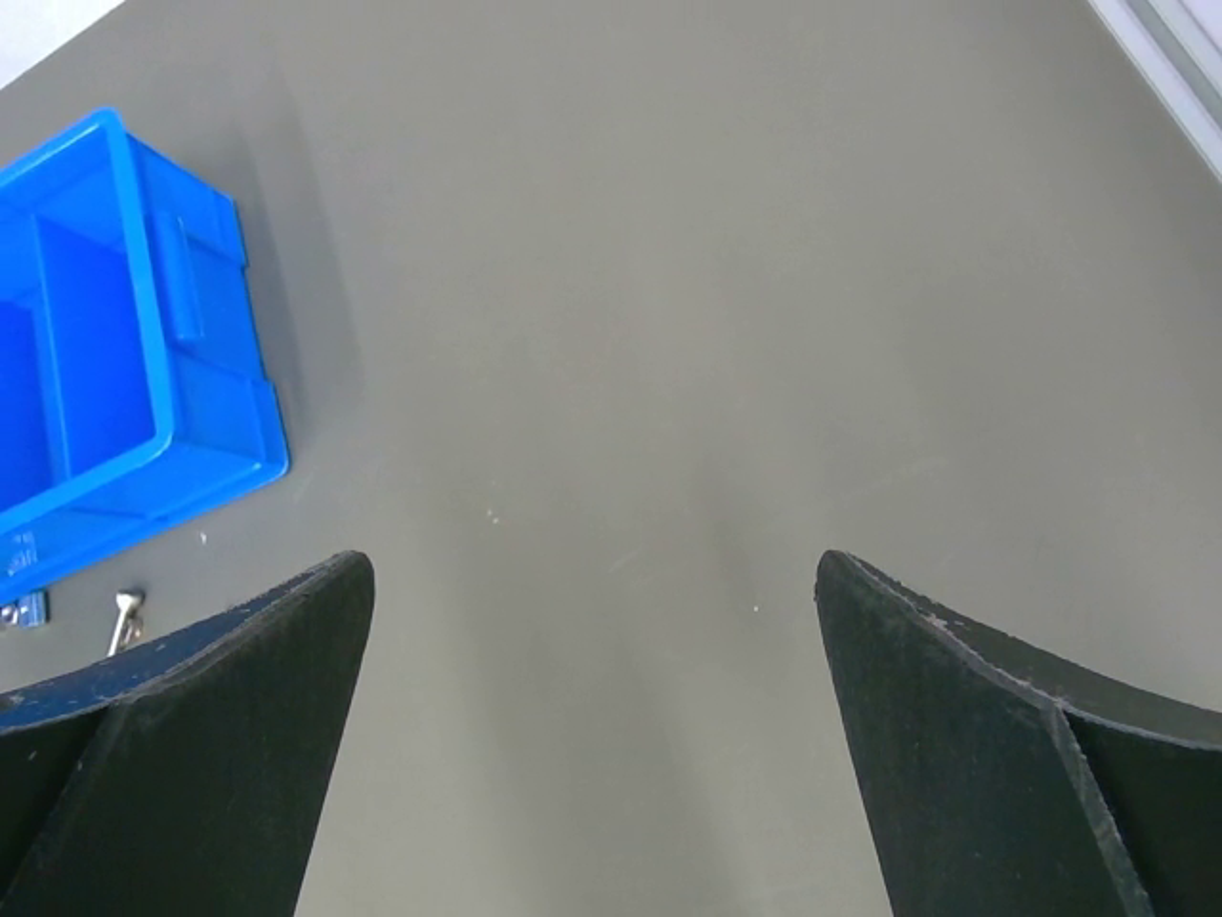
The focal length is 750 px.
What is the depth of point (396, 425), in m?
0.40
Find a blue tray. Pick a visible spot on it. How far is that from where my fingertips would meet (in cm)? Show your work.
Where the fingertips would meet: pixel (592, 566), depth ≈ 14.9 cm
Blue tray: pixel (146, 314), depth ≈ 35.1 cm
Ahead = object depth - fingertip depth = 35.1 - 14.9 = 20.2 cm
Right of the fingertips ≈ -21.6 cm
Down from the fingertips ≈ -9.1 cm
Distance = √(ahead² + right² + down²) = √(20.2² + (-21.6)² + (-9.1)²) = 30.9 cm
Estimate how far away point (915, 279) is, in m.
0.33
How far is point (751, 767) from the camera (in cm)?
31.4
